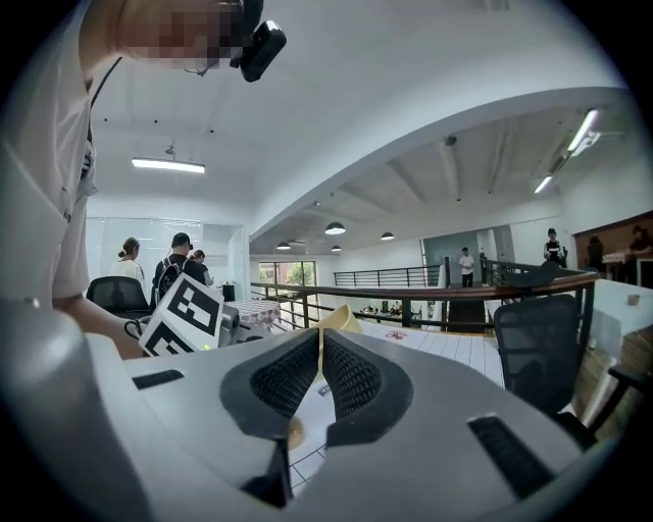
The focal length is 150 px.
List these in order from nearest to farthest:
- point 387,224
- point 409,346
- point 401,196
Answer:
point 409,346
point 401,196
point 387,224

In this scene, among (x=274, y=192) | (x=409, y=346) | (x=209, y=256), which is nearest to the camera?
(x=409, y=346)

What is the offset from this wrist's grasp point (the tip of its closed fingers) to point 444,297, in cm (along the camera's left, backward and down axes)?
(-76.8, -71.2, 21.5)

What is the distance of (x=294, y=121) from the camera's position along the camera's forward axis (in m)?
1.990

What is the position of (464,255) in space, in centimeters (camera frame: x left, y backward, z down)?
(-491.4, -431.1, 0.7)

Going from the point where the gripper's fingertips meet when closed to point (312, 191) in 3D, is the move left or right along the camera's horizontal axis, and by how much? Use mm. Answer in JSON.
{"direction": "left", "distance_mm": 135}

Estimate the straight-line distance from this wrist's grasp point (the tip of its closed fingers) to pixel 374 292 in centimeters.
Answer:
118.5

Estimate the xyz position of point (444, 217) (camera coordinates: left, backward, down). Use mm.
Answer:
(-4234, -4575, -1331)

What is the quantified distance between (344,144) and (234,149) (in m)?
2.300

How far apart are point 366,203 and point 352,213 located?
2.644ft

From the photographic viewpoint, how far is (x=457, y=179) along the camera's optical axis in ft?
10.766

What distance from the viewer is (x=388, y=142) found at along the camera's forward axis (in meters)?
1.015

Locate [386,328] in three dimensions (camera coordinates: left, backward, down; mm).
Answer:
(-408, -925, 489)

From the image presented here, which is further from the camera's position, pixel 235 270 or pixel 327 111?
pixel 235 270

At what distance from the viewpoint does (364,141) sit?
1.176 meters

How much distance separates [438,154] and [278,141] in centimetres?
338.7

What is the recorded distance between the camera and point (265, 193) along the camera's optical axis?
9.122 feet

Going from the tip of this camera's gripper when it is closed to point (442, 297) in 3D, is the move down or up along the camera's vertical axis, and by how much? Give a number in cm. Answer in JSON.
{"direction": "down", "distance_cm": 21.6}

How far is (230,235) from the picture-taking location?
3250 millimetres

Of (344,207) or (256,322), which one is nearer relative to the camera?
(256,322)

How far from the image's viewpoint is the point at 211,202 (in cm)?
280.4

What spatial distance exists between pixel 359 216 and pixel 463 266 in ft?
13.917

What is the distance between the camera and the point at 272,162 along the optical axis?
2.597m

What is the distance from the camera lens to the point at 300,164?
1.926 m

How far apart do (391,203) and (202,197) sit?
17.912ft

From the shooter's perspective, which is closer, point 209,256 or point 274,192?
point 274,192

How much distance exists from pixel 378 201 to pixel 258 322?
4875 millimetres
